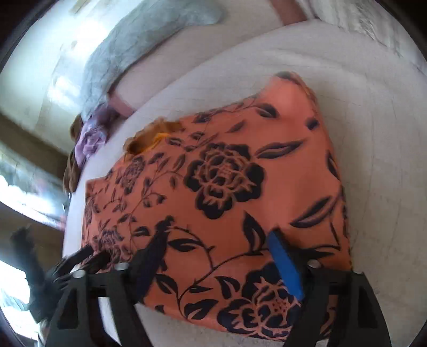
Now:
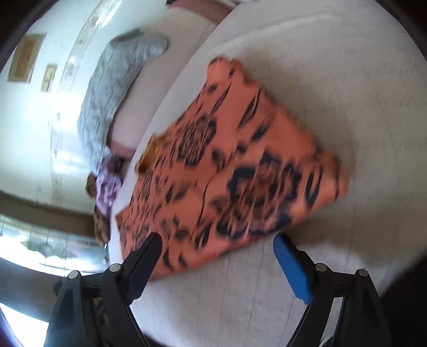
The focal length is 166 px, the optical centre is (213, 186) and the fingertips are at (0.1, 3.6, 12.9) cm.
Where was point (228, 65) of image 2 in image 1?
[306, 103]
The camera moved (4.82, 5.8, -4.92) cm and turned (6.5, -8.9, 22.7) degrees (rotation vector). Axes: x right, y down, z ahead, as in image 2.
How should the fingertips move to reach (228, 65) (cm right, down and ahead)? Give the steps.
Same point in image 1: (306, 103)
Lens distortion: too large to triangulate
Depth by eye: about 16.7 cm
Right of the camera: about 1.9 cm
Down from the camera: about -15.2 cm
Offset = (right, down, depth) - fingertips = (1.9, -15.2, 16.7) - (0.1, 3.6, 12.9) = (1.8, -18.8, 3.8) cm
Between the fingers? no
